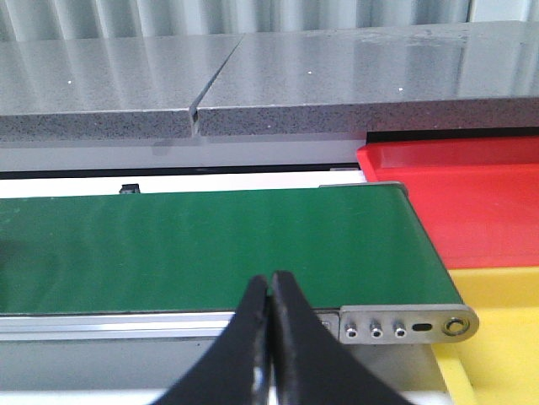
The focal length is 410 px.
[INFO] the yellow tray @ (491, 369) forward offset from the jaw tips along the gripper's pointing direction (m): 0.129
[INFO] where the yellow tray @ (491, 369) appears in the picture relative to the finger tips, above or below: below
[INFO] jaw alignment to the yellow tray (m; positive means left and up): [-0.150, -0.142]
